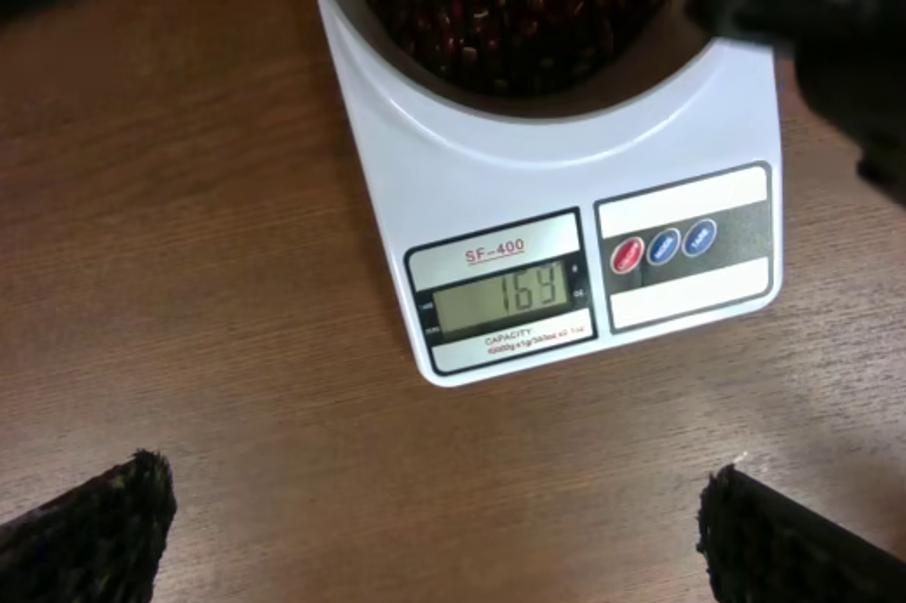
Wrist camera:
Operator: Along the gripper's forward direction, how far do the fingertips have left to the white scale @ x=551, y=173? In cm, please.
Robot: 13.5 cm
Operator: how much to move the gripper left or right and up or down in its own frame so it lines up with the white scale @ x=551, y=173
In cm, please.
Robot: Right by 3.8 cm, up by 2.1 cm
